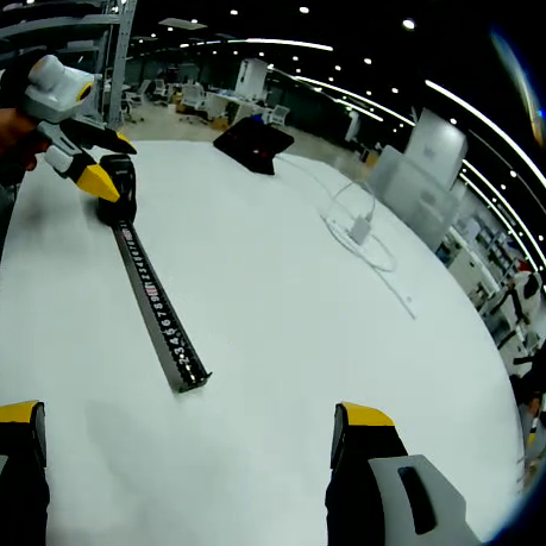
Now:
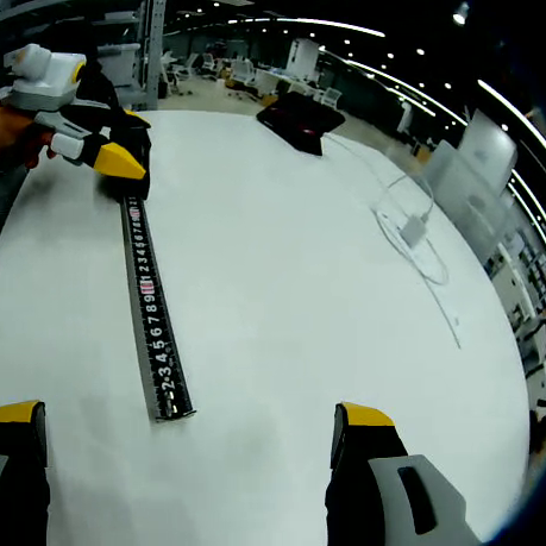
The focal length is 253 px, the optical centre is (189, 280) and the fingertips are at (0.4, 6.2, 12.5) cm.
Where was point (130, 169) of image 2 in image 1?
[106, 191]
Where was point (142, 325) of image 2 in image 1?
[154, 319]
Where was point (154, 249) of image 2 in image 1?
[149, 262]
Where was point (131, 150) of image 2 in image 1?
[110, 173]
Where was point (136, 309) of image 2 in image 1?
[145, 309]
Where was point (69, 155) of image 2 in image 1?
[59, 168]
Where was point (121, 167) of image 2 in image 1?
[100, 188]
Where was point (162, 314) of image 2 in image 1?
[168, 310]
